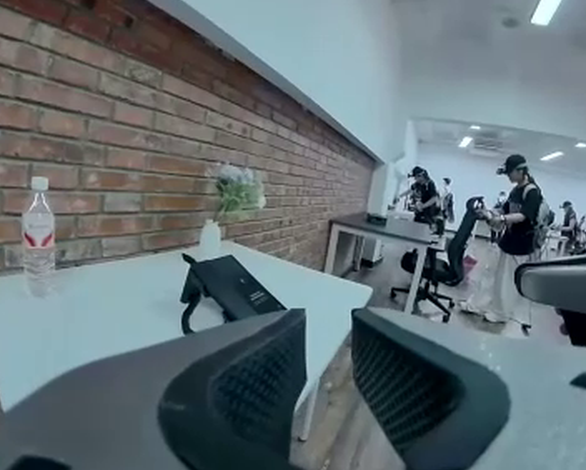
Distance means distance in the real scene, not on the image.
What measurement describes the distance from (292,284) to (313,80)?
924mm

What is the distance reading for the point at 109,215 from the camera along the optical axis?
62.3 cm

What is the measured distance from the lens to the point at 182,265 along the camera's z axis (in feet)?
2.454

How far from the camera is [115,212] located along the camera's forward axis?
2.088ft

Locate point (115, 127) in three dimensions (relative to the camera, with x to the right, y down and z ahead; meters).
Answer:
(-0.471, -0.257, 0.563)

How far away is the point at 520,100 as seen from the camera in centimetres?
206.0

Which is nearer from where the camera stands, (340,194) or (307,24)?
(307,24)

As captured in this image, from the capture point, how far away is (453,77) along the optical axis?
2.405 meters

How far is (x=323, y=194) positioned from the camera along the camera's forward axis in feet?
6.084

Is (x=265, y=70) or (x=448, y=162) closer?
(x=265, y=70)

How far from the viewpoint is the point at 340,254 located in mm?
2549

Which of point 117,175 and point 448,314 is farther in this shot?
point 448,314

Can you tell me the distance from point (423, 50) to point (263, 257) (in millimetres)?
3446

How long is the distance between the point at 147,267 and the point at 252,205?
365 mm

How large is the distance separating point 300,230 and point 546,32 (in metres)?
3.757

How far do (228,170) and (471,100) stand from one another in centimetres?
326.6

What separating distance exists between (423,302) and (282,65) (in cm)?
272.6

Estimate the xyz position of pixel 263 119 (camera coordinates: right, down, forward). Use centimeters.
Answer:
(-14.2, -51.3, 105.6)

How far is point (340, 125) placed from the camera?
1499 mm

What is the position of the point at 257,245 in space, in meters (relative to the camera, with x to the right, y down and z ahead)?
(-0.178, 0.055, 1.275)

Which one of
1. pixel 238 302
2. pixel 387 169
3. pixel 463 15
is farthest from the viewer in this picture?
pixel 387 169

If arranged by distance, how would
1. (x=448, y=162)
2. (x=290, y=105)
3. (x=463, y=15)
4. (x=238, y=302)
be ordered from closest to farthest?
1. (x=238, y=302)
2. (x=290, y=105)
3. (x=463, y=15)
4. (x=448, y=162)

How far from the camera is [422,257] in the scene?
1.771m
